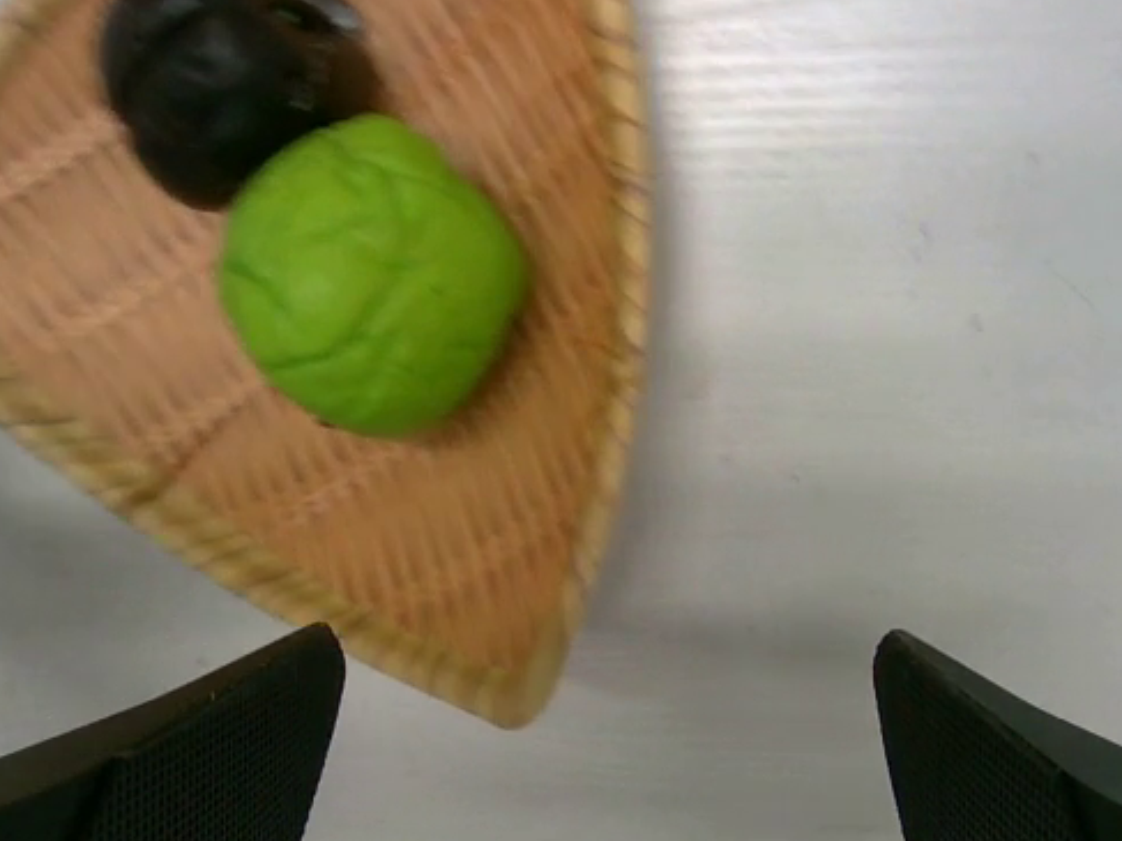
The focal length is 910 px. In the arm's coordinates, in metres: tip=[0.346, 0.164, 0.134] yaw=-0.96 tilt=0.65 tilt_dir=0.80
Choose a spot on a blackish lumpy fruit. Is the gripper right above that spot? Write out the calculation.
Blackish lumpy fruit: at (220, 72)
Spot straight below the gripper: (681, 503)
Error right in the picture ≈ -0.096 m
Error up in the picture ≈ 0.104 m
Picture right, in the arm's axes = (cos(yaw), sin(yaw)) = (cos(-0.96), sin(-0.96)) = (0.574, -0.819)
Picture up, in the arm's axes = (-sin(yaw), cos(yaw)) = (0.819, 0.574)
Move = error right · picture right + error up · picture up = -0.096 · (0.574, -0.819) + 0.104 · (0.819, 0.574) = (0.030, 0.138) m
Goal = tip + move = (0.346, 0.164) + (0.030, 0.138) = (0.376, 0.302) m
Distance to move = √(0.030² + 0.138²) = 0.141 m
Lined up (within 0.02 m)? 0.141 ≥ 0.02, so no
